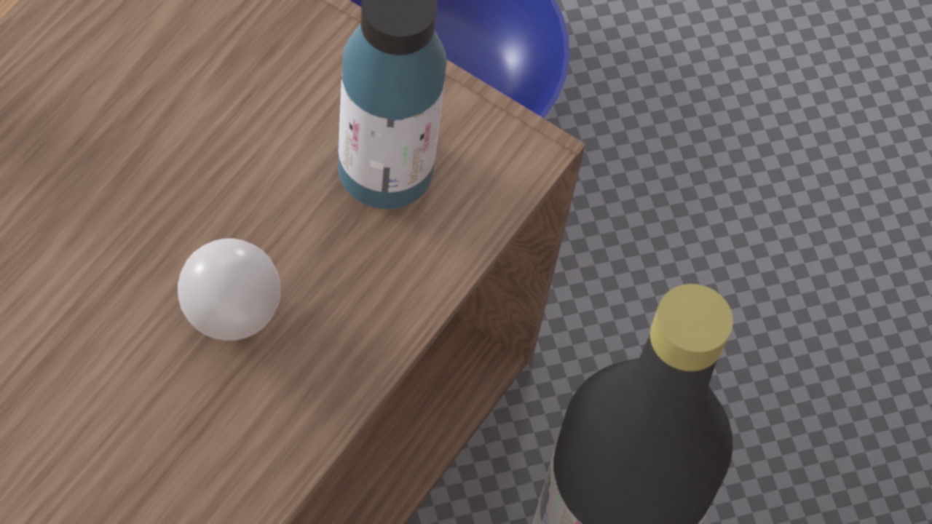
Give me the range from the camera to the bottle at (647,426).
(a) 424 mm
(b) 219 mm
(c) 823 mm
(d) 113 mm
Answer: c
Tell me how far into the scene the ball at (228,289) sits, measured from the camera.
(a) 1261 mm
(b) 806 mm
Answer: b
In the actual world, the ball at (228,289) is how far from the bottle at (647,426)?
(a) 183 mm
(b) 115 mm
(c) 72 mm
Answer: a
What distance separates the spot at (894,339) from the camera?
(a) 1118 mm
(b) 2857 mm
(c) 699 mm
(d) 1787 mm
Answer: a
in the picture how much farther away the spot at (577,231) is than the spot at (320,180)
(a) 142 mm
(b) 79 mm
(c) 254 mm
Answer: c
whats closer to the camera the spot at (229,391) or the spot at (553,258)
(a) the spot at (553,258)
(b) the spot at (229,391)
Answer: b
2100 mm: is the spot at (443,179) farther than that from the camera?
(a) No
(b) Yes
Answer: a
